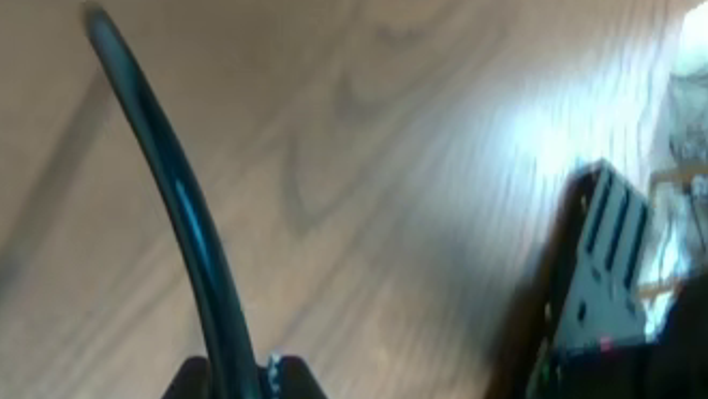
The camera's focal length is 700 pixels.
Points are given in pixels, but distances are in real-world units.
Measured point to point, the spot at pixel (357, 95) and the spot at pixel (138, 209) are 183 millimeters apart.
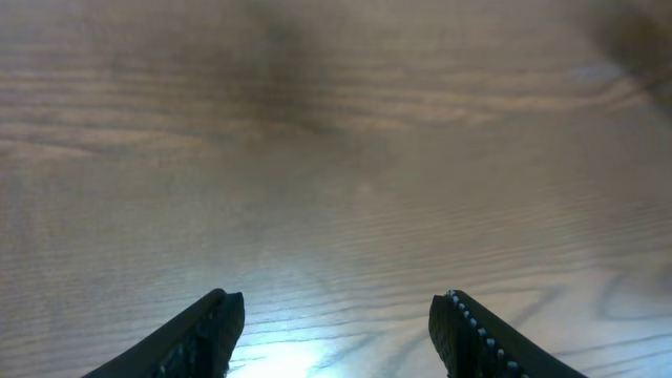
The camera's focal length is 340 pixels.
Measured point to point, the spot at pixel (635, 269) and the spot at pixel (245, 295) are 404 millimeters apart.
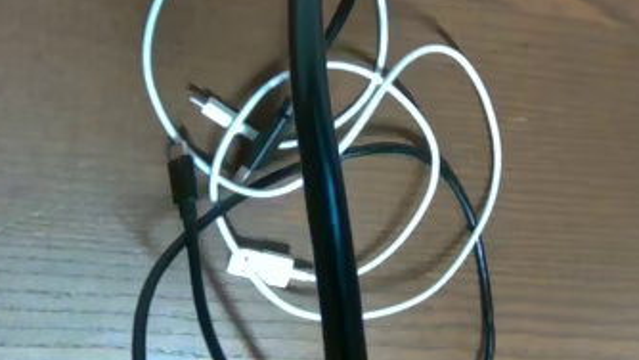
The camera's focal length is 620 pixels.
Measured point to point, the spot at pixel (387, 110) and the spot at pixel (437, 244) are 68 millimeters apart.
